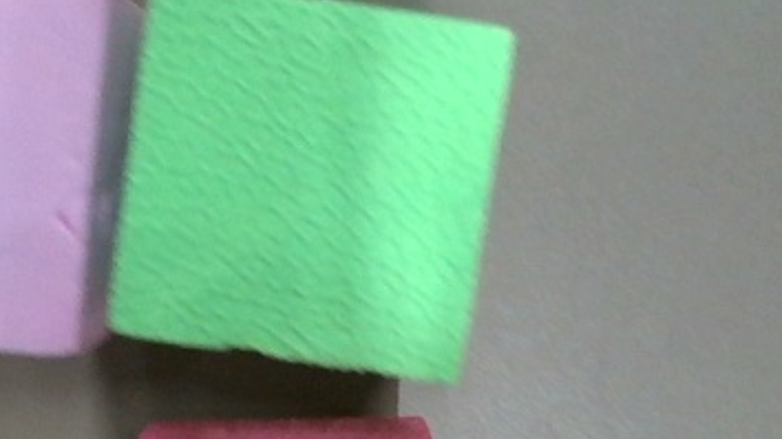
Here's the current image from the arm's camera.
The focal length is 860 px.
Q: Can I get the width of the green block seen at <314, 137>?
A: The green block seen at <314, 137>: about 2.4 in.
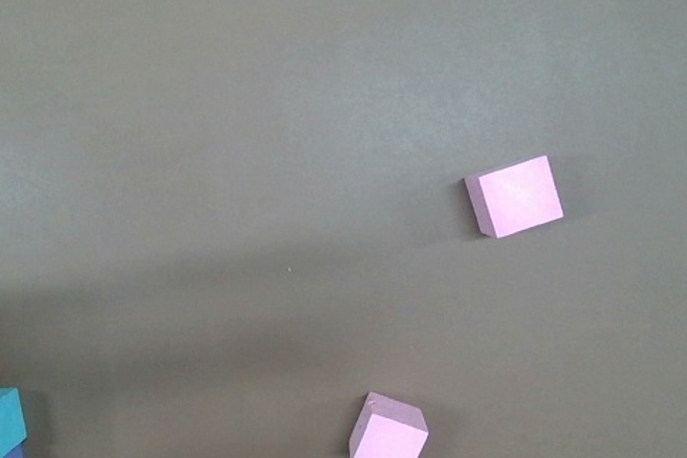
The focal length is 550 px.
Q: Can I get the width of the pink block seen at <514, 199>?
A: The pink block seen at <514, 199>: about 2.8 in.
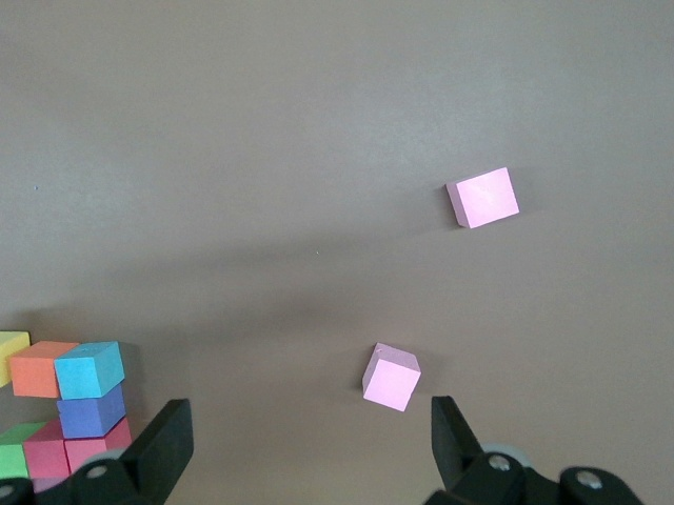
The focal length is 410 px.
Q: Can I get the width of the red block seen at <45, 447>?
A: The red block seen at <45, 447>: about 2.4 in.
